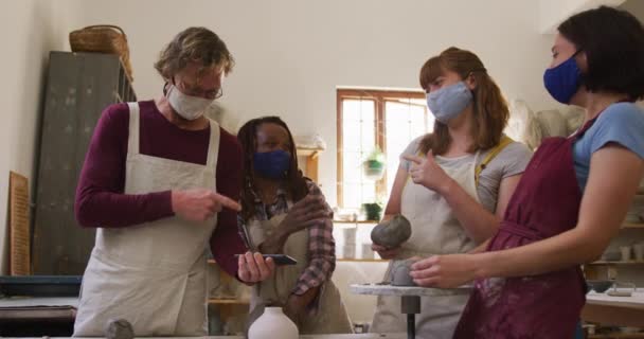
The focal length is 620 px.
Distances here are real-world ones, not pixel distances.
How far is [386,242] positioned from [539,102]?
4.49 metres

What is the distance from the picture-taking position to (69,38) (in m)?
4.00

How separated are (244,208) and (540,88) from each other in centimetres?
428

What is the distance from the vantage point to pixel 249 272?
165 centimetres

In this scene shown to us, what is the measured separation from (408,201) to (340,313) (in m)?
0.63

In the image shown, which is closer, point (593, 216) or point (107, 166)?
point (593, 216)

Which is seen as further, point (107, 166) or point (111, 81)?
point (111, 81)

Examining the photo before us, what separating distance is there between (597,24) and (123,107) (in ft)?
4.14

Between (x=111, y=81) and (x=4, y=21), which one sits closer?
(x=4, y=21)

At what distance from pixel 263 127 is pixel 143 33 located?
11.1ft

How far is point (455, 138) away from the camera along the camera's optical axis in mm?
1931

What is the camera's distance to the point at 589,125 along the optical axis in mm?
1332

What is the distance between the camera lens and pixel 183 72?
69.6 inches

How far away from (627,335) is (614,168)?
4578 millimetres

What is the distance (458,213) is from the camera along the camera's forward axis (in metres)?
1.70

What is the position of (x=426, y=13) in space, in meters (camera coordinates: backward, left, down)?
(-5.78, -0.98, -1.47)

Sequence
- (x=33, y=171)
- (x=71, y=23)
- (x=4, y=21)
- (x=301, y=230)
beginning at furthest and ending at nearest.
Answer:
(x=71, y=23)
(x=33, y=171)
(x=4, y=21)
(x=301, y=230)

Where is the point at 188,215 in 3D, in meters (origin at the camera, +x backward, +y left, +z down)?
(-1.63, 0.36, 0.12)

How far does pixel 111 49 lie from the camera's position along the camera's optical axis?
3900mm

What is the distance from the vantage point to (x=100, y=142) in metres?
1.72

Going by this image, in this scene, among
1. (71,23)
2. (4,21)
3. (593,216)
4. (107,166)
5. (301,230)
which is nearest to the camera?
(593,216)

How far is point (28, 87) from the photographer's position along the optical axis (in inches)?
134

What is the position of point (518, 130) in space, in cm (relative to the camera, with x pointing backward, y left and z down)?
(-538, -172, -34)
